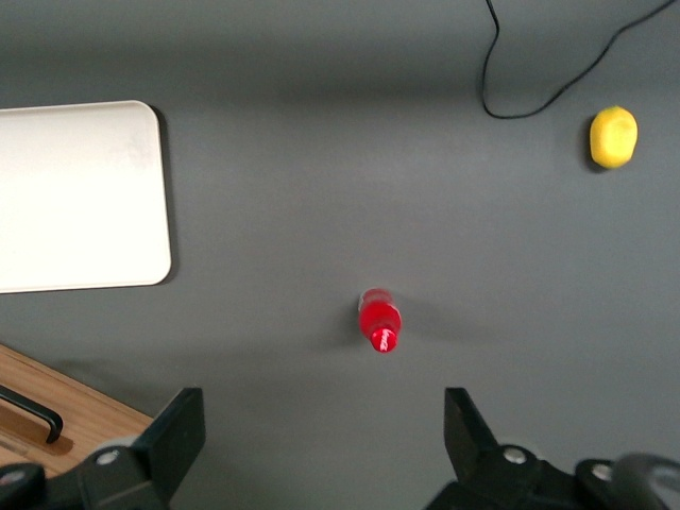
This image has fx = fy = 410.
> which is deeper the cabinet seen at column 69, row 424 or the red bottle seen at column 379, row 322
A. the cabinet B. the red bottle
A
> Could you work out the distance between the red bottle seen at column 379, row 322 and the black handle seen at column 33, row 409?
A. 771 millimetres B. 1360 millimetres C. 2399 millimetres D. 437 millimetres
D
> Guess how far the black handle seen at column 33, row 409 is from the lens.
A. 808 millimetres B. 496 millimetres
B
